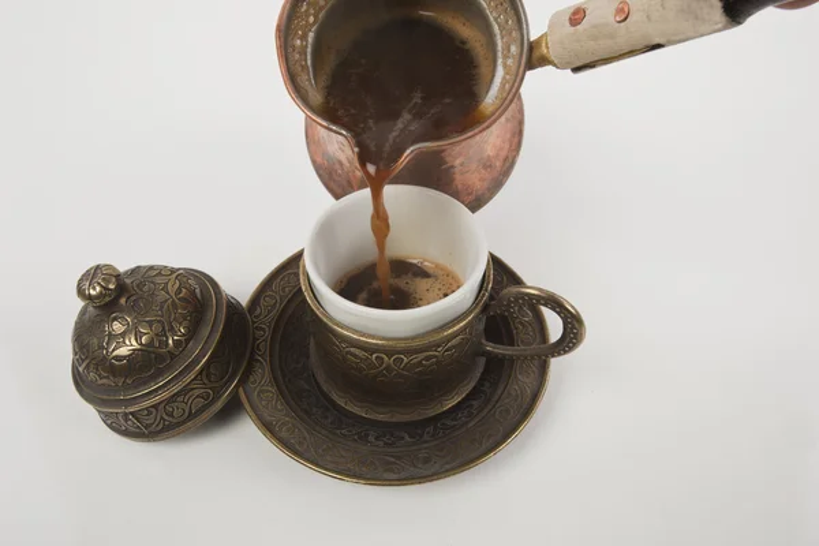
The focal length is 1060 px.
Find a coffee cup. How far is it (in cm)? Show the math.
Location: (423, 333)
Edges: (300, 276), (568, 352)
Size in pixels = sqrt((568 - 300)^2 + (352 - 276)^2) = 279 px
Physical size ≈ 9.8 cm
Distance from the camera = focal length * physical size / size in pixels = 1060 * 9.8 / 279 = 37.2 cm
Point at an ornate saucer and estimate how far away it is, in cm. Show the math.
Location: (373, 440)
Edges: (245, 382), (531, 412)
Size in pixels = sqrt((531 - 245)^2 + (412 - 382)^2) = 288 px
Physical size ≈ 10.4 cm
Distance from the camera = focal length * physical size / size in pixels = 1060 * 10.4 / 288 = 38.3 cm
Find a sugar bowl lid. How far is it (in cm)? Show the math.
Location: (156, 348)
Edges: (75, 322), (240, 374)
Size in pixels = sqrt((240 - 75)^2 + (374 - 322)^2) = 173 px
Physical size ≈ 6.1 cm
Distance from the camera = focal length * physical size / size in pixels = 1060 * 6.1 / 173 = 37.4 cm
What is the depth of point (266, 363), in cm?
39.6
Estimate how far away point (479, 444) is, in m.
0.37
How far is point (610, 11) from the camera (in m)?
0.32
